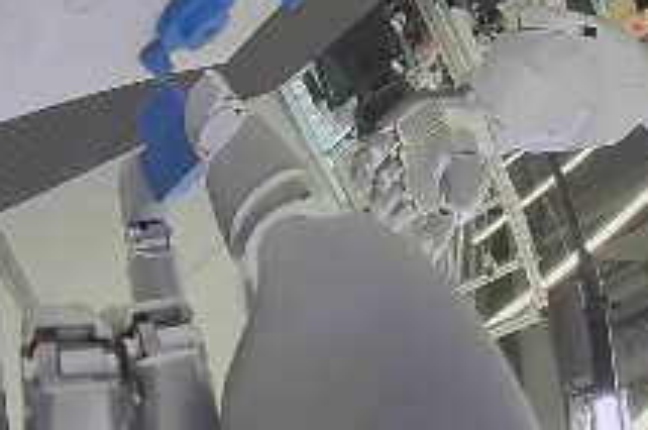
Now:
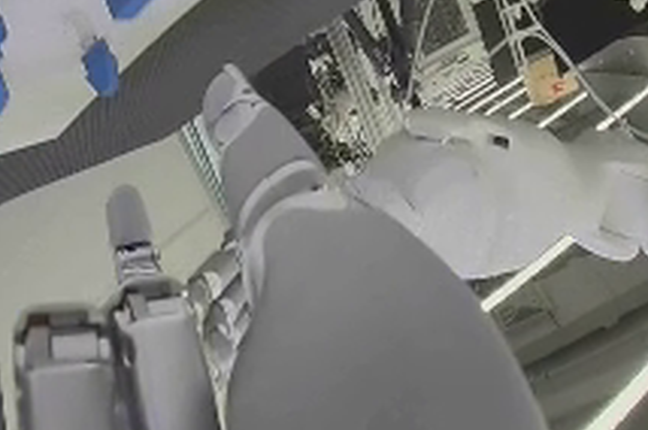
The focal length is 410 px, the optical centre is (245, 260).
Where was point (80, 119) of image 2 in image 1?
[242, 47]
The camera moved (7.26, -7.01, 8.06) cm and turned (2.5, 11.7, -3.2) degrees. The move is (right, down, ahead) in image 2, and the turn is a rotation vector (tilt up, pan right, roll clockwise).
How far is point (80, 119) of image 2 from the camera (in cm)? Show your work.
Match in image 1: (242, 47)
Lens distortion: too large to triangulate
Depth by eye ~ 35.9 cm
